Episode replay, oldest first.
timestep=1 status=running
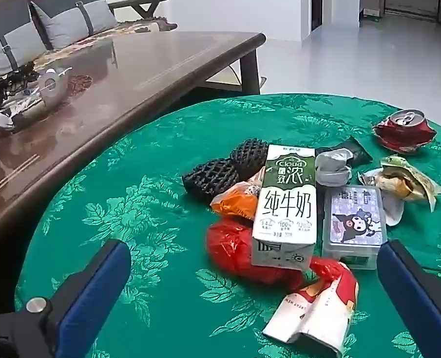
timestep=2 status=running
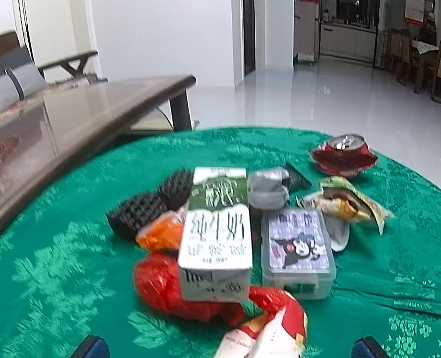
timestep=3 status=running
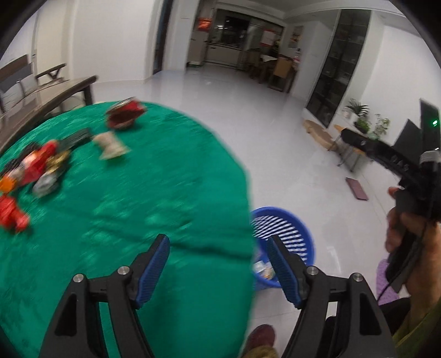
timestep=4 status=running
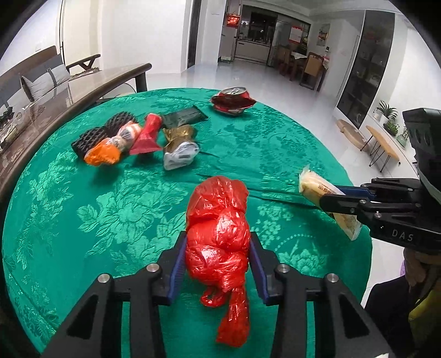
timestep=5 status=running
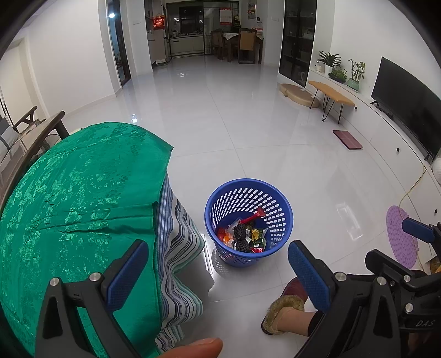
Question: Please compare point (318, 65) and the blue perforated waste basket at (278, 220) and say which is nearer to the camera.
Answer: blue perforated waste basket at (278, 220)

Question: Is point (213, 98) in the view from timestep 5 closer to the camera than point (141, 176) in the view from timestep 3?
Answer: nope

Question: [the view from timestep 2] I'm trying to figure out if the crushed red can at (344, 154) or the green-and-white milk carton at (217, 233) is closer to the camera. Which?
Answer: green-and-white milk carton

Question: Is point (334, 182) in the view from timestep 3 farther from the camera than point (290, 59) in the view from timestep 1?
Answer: nope

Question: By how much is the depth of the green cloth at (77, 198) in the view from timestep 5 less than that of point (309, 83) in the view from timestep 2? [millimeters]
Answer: 2776

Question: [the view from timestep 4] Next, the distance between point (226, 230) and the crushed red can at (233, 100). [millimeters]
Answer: 290

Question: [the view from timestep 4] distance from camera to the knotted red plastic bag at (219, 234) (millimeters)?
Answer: 102

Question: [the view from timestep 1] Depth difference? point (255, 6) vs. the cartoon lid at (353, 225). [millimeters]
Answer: 2090

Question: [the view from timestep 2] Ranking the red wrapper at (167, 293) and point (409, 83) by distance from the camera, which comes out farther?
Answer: point (409, 83)

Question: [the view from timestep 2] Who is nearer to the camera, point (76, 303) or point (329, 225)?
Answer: point (76, 303)

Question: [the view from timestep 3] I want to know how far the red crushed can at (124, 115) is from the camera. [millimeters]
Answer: 262

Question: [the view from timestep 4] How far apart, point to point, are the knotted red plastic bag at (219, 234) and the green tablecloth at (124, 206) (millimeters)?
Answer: 129

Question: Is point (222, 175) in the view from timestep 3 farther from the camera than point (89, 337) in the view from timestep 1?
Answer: yep

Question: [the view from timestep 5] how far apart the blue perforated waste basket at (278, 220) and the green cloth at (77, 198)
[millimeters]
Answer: 555

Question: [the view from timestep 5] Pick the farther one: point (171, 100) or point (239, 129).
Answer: point (171, 100)

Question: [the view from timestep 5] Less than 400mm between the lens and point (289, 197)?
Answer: nope

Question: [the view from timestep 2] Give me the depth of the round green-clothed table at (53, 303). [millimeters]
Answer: 235

